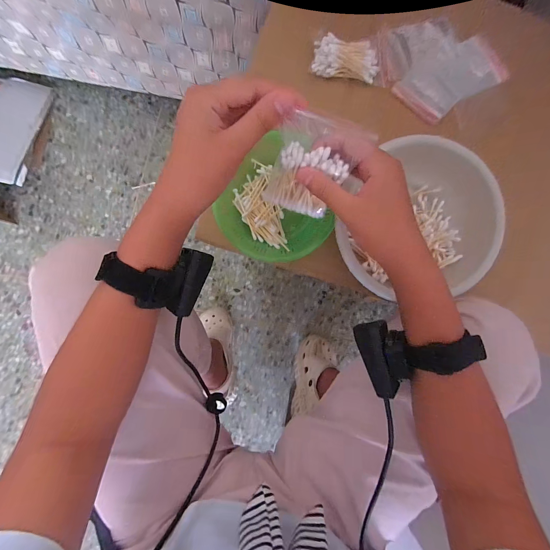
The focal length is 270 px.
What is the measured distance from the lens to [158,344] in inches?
12.19

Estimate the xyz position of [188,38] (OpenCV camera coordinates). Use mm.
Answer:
(-185, -506, 579)

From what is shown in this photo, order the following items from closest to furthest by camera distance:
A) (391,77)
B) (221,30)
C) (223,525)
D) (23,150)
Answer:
(223,525), (391,77), (221,30), (23,150)

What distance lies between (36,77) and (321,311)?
110.3cm

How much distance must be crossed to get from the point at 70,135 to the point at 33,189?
7.62 inches

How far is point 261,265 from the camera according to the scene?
80.8cm

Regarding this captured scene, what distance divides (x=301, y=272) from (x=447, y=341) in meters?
0.592

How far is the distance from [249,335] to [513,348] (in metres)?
0.619

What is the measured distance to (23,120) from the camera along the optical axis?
0.768 m

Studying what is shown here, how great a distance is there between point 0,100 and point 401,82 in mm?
1066

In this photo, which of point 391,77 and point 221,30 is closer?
point 391,77

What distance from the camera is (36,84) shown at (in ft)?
2.663

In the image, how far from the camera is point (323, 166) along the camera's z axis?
22.8cm

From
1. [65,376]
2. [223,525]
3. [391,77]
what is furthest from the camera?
[391,77]

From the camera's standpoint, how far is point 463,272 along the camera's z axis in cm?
33.8

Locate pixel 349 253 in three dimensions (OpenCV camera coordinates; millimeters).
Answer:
(89, -26, 323)

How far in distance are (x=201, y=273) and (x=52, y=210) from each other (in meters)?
0.792

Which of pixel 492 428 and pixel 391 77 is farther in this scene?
pixel 391 77

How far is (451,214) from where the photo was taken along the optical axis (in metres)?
0.358

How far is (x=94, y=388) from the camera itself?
0.225m

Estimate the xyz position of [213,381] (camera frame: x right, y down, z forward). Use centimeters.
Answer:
(-14.0, 24.4, 61.9)

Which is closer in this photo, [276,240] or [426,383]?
[426,383]

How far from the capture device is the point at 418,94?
15.40 inches
